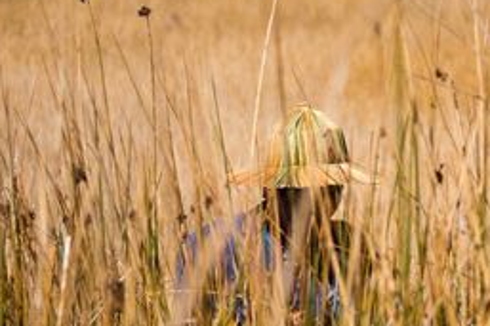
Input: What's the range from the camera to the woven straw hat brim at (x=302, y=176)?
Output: About 235.0 centimeters
